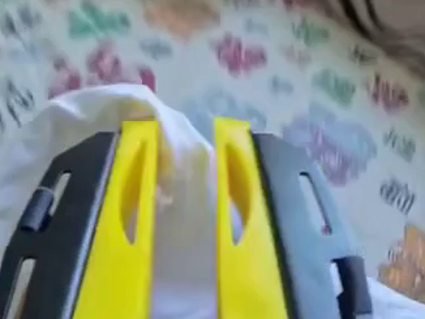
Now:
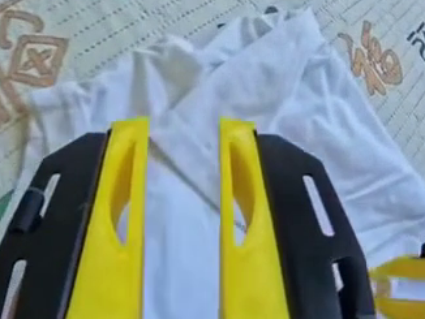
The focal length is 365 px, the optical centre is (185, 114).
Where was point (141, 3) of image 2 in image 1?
hidden
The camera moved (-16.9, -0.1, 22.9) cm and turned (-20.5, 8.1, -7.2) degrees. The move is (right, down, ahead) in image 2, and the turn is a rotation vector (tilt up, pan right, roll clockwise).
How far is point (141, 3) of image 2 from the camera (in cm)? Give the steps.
Match in image 1: hidden, so can't triangulate
Depth by eye ≈ 21.7 cm
